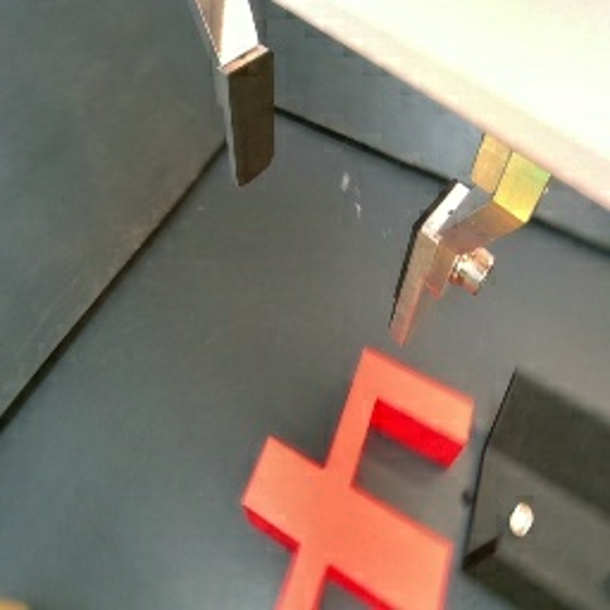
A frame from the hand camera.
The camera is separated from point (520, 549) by 16.4 cm.
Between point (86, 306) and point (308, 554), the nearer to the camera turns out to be point (308, 554).
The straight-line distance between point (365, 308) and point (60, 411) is 21.7 cm.
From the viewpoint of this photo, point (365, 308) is 28.2 cm away.
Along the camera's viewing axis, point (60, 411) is 24.5 cm out.
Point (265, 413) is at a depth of 24.4 cm.
